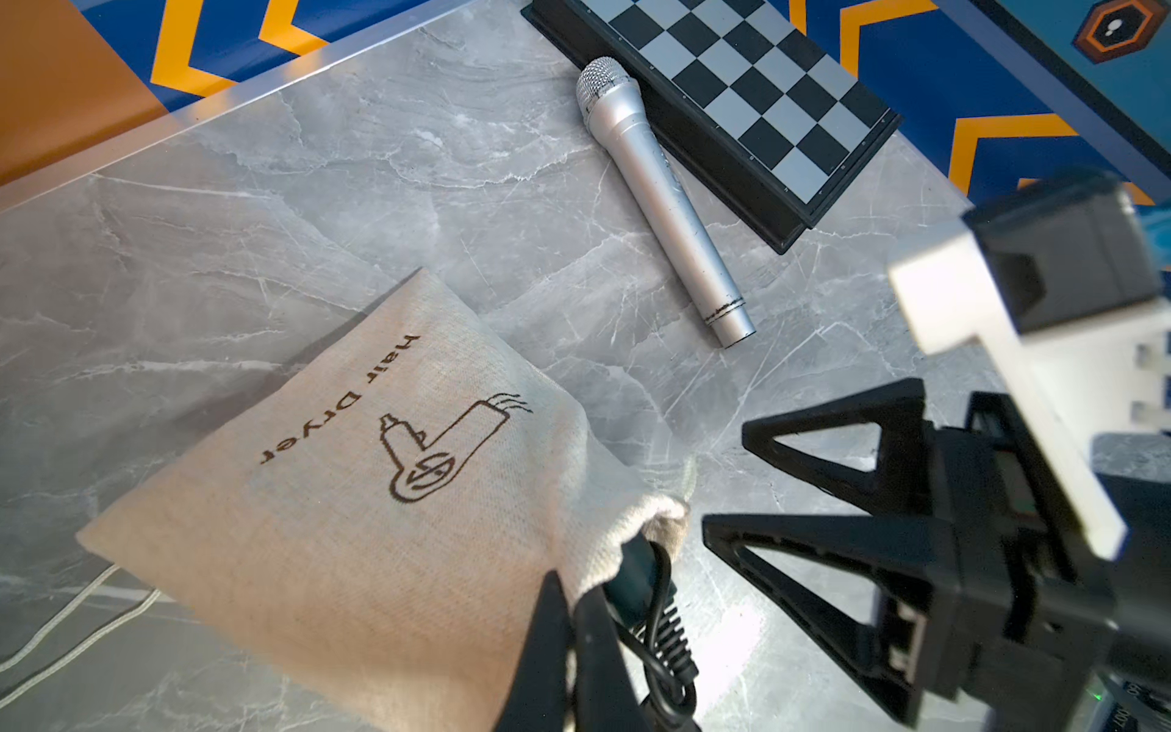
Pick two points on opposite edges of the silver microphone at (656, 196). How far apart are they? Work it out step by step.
Real span ≈ 23.0 cm
Opposite edges: (591, 62), (730, 346)
Apparent span = √((730 − 591)² + (346 − 62)²) = 316 px
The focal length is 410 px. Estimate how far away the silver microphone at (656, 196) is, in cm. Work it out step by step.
Distance from the camera = focal length × real span / apparent span = 410 × 23.0 / 316 = 29.8 cm
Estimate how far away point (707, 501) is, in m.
0.283
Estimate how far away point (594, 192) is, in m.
0.339
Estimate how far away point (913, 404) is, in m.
0.175
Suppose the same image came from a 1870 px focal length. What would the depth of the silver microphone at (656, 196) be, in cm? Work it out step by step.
Distance from the camera = focal length × real span / apparent span = 1870 × 23.0 / 316 = 136.1 cm
